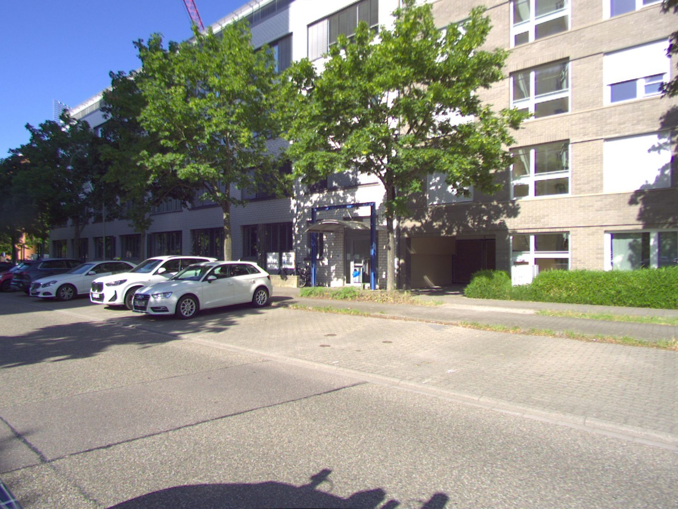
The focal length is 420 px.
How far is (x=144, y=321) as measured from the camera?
10.1 metres

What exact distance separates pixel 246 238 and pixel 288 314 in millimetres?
16861

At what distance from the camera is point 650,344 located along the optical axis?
7.43 m

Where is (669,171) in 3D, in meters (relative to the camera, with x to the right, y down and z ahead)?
(10.30, -2.52, 13.98)

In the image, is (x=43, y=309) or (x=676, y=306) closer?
(x=676, y=306)

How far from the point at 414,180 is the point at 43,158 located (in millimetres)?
26503

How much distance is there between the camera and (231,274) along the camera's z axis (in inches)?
474

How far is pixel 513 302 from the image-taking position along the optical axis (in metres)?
12.3

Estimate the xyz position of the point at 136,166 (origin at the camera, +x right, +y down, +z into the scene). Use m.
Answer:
(-8.23, -3.48, 16.61)

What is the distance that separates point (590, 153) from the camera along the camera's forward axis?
15.1 m

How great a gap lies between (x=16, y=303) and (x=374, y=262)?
1379 cm

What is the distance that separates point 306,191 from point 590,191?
43.1 feet

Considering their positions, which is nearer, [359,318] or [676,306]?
[359,318]

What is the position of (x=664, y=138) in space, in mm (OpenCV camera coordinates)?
(10202, -3527, 14031)

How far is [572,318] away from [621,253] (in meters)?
7.02

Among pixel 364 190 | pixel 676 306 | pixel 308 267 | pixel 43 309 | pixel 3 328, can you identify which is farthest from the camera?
pixel 308 267

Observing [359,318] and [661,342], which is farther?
[359,318]

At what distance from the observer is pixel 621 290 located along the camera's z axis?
1190 centimetres

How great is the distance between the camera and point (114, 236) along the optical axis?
121 feet

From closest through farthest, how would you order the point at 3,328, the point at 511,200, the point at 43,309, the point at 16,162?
the point at 3,328 → the point at 43,309 → the point at 511,200 → the point at 16,162

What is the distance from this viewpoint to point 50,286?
1494cm

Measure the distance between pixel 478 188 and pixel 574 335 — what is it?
33.3 ft

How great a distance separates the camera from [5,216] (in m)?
33.6
